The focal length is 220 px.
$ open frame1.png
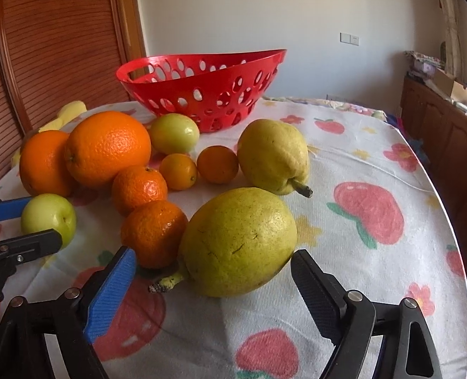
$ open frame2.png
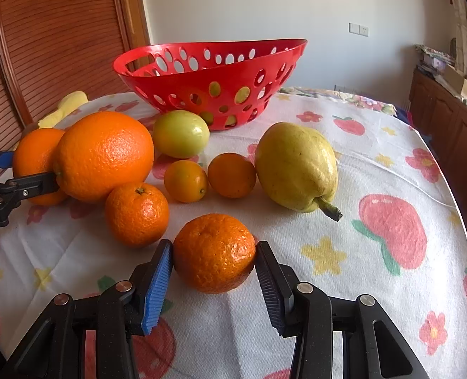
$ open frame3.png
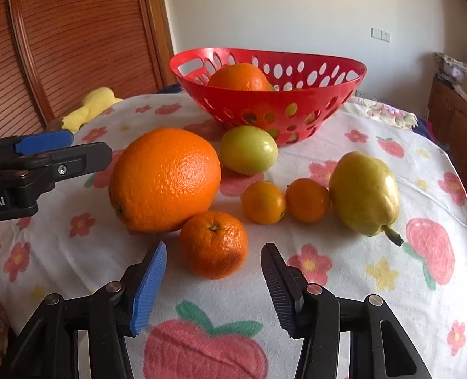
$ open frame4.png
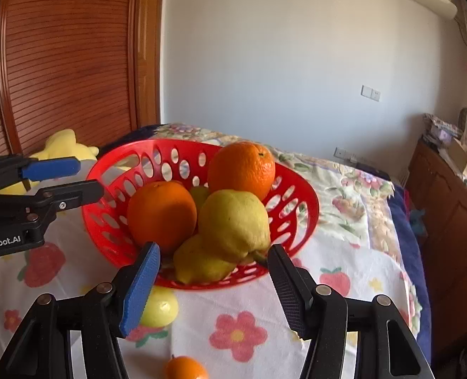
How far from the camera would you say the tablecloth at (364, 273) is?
About 0.254 metres
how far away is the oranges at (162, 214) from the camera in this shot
About 0.203 metres
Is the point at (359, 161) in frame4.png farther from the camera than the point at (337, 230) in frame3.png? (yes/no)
Yes
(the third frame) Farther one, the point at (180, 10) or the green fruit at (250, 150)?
The point at (180, 10)
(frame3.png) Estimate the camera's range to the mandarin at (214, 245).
About 0.124 metres
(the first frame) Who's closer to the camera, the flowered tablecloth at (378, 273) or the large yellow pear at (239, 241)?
The large yellow pear
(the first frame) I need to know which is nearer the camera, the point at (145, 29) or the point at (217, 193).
The point at (217, 193)
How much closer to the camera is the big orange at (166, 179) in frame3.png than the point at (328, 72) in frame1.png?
1.456 metres
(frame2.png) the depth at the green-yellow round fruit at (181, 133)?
About 0.190 metres
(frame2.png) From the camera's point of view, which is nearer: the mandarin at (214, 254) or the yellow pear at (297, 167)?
The mandarin
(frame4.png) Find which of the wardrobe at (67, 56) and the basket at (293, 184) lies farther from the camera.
The wardrobe
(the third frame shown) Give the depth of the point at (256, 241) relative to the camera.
About 0.167 metres
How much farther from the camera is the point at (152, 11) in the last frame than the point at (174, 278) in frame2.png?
1.263 metres
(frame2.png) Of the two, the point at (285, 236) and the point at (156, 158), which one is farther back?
The point at (156, 158)
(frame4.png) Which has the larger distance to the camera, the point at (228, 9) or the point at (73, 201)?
The point at (228, 9)
